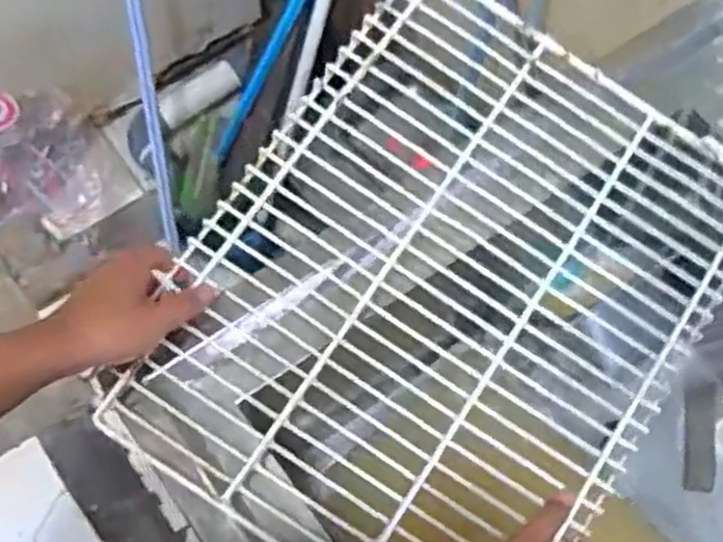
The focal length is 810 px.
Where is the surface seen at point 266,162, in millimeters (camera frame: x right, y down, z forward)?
(-78, -88, 691)

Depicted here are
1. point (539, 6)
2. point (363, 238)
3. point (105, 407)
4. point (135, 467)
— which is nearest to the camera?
point (105, 407)

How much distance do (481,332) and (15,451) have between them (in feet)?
3.34

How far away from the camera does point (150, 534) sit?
4.461 feet

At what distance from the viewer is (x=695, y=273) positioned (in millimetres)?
687

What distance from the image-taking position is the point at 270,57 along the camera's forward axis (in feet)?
4.44

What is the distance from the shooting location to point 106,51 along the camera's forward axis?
1.60 meters

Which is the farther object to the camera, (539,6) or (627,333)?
(539,6)

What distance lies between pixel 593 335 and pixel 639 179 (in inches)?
6.20

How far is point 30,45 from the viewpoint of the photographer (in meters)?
1.56

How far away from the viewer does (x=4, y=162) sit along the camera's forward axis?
146.5 cm

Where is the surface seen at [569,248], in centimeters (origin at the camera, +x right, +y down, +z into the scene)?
(17.6, -1.8, 68.0)

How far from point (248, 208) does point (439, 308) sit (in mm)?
176

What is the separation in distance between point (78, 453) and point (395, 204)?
0.96m

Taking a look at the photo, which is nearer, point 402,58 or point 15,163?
point 402,58

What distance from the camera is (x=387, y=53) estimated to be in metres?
0.72

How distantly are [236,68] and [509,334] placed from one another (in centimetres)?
114.8

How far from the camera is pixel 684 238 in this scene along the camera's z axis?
2.300 feet

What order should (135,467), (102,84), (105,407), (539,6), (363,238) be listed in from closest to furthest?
(105,407) → (363,238) → (539,6) → (135,467) → (102,84)

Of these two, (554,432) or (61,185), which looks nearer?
(554,432)

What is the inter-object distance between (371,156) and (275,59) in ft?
2.32

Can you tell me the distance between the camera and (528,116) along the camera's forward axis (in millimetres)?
731

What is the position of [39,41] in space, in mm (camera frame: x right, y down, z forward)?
(-578, -409, 1556)
